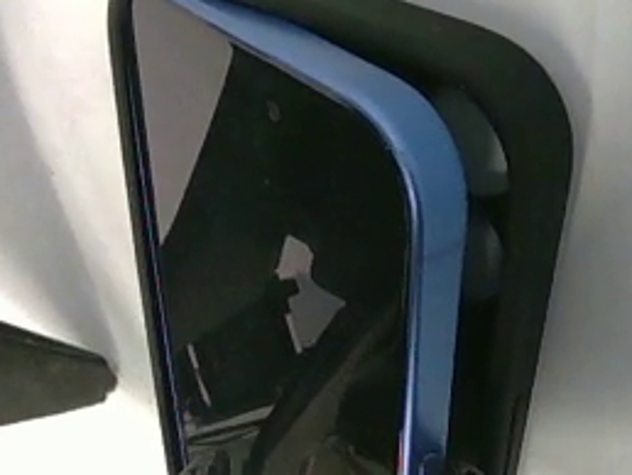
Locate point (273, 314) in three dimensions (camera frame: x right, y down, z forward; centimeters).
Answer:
(-0.6, 1.2, 14.5)

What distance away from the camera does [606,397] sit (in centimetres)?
13.0

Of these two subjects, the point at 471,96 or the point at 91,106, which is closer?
the point at 471,96

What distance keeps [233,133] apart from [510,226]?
42 mm

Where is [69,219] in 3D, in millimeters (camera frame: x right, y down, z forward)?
(-53, -3, 210)

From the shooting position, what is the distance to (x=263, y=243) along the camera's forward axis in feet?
0.463

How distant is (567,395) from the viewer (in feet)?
0.442

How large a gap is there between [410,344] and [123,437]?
0.141 m

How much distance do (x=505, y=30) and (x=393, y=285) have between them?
0.033 m

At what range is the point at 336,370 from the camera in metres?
0.136

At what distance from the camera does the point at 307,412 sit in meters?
0.147

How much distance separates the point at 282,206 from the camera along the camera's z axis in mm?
134

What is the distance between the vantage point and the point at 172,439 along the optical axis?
19.6 centimetres

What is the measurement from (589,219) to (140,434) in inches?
5.79

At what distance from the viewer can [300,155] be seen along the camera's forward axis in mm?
127

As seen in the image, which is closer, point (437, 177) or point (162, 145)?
point (437, 177)

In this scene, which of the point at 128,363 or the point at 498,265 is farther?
the point at 128,363
